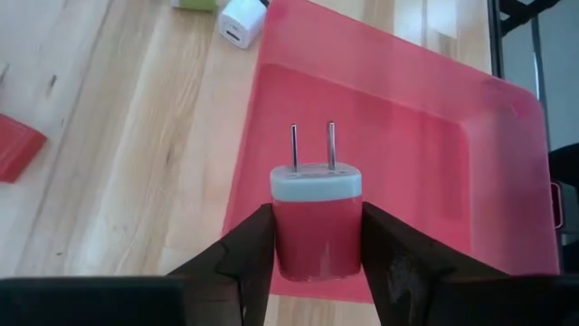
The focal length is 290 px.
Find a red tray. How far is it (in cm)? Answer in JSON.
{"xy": [434, 155], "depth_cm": 29.7}
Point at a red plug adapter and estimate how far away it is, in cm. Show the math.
Position in the image: (316, 217)
Opposite edges: (273, 207), (361, 198)
Size in pixels = sqrt((361 - 273)**2 + (207 - 198)**2) = 88 px
Physical size ~ 2.7 cm
Distance from the camera = focal length * physical size / size in pixels = 290 * 2.7 / 88 = 8.9 cm
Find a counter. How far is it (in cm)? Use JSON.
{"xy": [118, 136], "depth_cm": 20.5}
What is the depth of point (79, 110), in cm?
20.1
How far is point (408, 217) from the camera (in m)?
0.270
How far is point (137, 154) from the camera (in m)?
0.207
